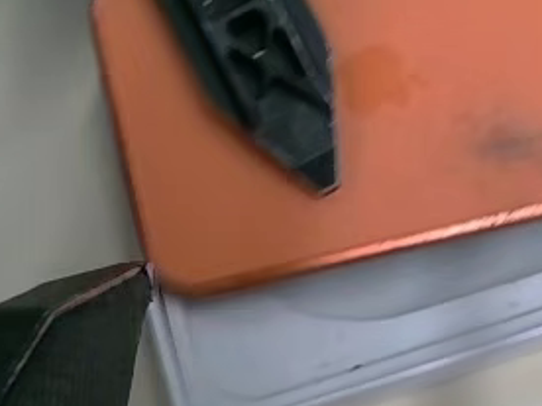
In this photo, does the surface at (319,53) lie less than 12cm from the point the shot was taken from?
no
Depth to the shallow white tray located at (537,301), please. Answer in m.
I'd say 0.184m.
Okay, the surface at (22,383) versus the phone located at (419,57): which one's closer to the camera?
Pretty sure it's the surface at (22,383).
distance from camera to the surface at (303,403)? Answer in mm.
It's about 181mm away.
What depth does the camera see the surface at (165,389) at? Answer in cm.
The surface at (165,389) sits about 18.9cm away.
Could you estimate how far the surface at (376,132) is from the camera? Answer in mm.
Somewhere near 168mm.
